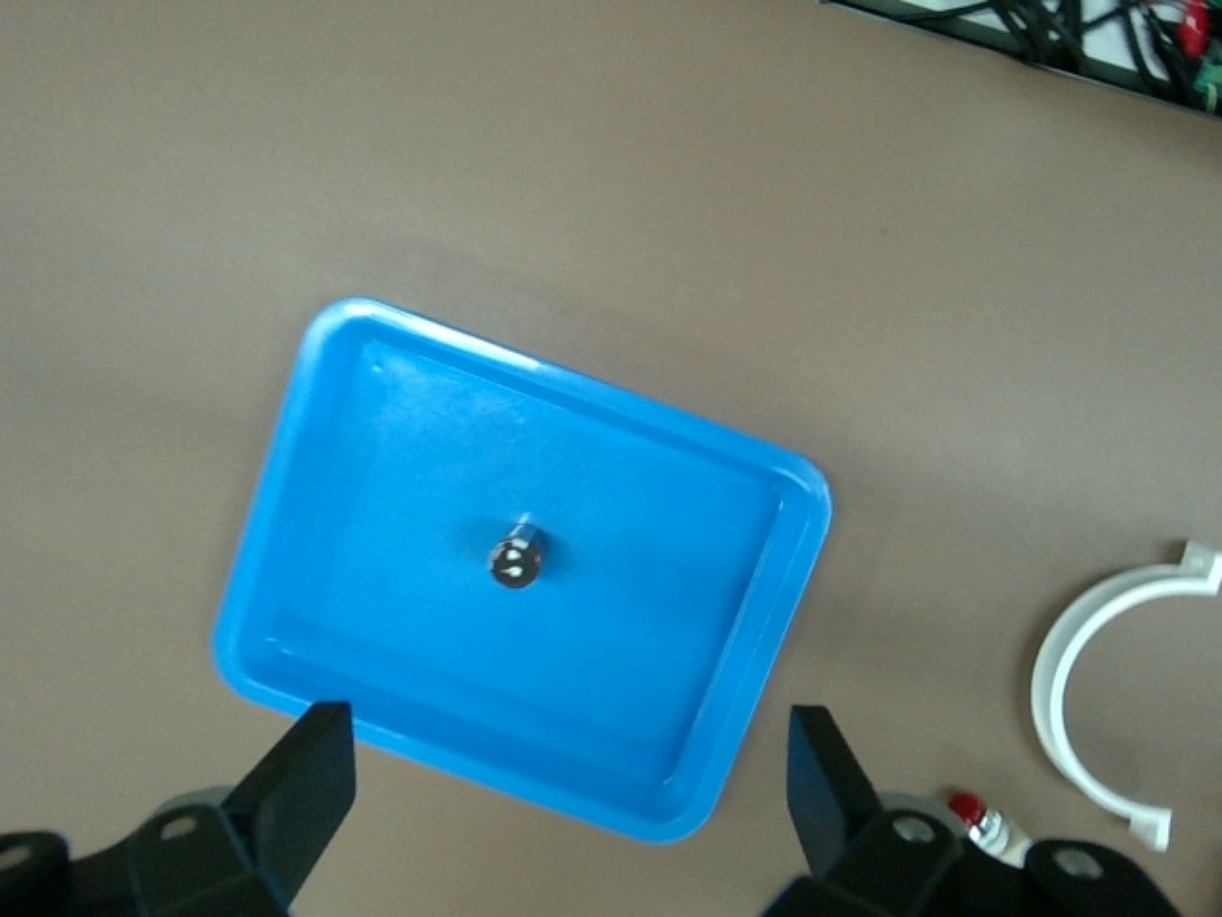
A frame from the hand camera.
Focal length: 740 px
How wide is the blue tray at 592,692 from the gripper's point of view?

About 33.3 centimetres.

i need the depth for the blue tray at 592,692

About 49.1 centimetres.

